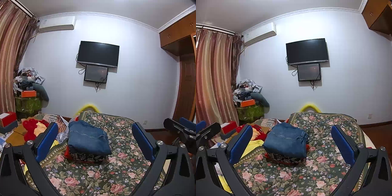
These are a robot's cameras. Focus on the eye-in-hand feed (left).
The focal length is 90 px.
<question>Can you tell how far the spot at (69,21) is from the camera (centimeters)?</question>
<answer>~122.2cm.</answer>
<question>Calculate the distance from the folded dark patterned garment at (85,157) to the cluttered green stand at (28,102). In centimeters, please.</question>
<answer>~126.7cm.</answer>
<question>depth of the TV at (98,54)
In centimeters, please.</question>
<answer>~145.3cm.</answer>
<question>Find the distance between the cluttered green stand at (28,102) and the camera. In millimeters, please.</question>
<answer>~1144mm.</answer>
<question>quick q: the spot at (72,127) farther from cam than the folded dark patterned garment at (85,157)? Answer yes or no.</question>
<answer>Yes.</answer>
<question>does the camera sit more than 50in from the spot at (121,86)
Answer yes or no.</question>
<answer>Yes.</answer>
